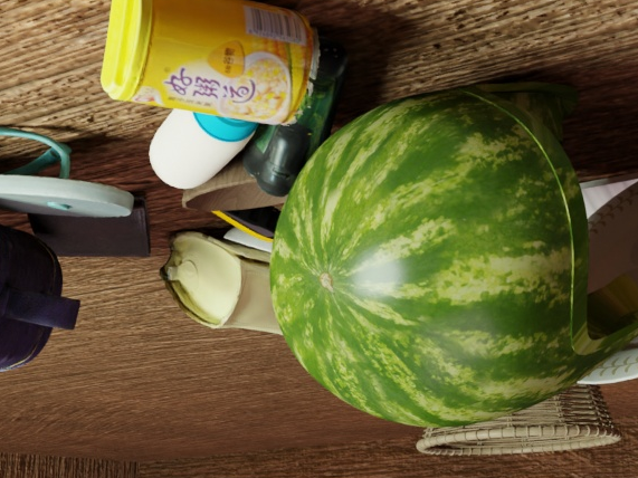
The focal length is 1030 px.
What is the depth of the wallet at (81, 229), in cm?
91.3
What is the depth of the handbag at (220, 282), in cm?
99.7
